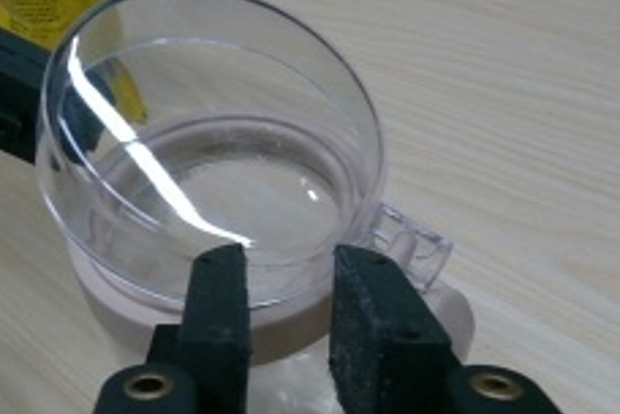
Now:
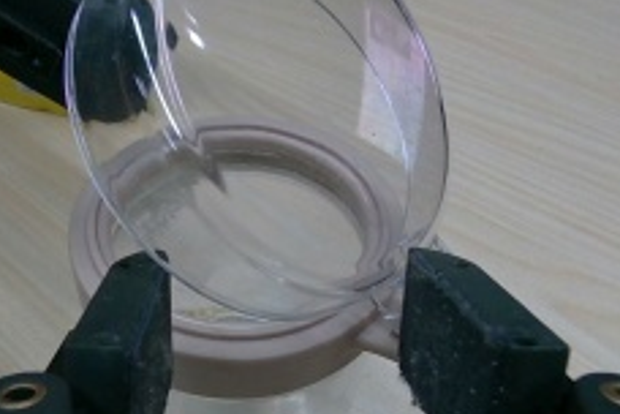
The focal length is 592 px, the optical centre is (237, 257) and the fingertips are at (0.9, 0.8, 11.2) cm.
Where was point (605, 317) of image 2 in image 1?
[617, 275]
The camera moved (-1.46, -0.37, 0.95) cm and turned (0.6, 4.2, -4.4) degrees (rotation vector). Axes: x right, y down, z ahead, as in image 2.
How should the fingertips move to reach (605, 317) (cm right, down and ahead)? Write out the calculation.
Same point in image 1: (617, 275)
Lens distortion: small
Corrected for the turn = (617, 275) rotated by (-0.6, -4.2, 4.4) degrees = (556, 307)
Parallax in x = 556 − 605 = -49 px
Pixels from centre = 556 − 237 = 319 px
Depth = (focal length × move right − pixels from centre × move ahead) ÷ parallax = (592 × (-1.46) − 319 × 0.95) ÷ (-49) = (-864.32 − 303.05) ÷ (-49) = -1167.37 ÷ (-49) = 23.8 cm
Right of the camera = (x − centre x) × depth ÷ focal length = (605 − 237) × 23.8 ÷ 592 = 14.8 cm
Down from the camera = (y − centre y) × depth ÷ focal length = (317 − 257) × 23.8 ÷ 592 = 2.4 cm
From the fingertips = (right, down, depth) − fingertips = (14.8, 2.4, 23.8) − (0.9, 0.8, 11.2) = (13.9, 1.6, 12.6) cm
If I closed now, would that point be between the fingertips? no
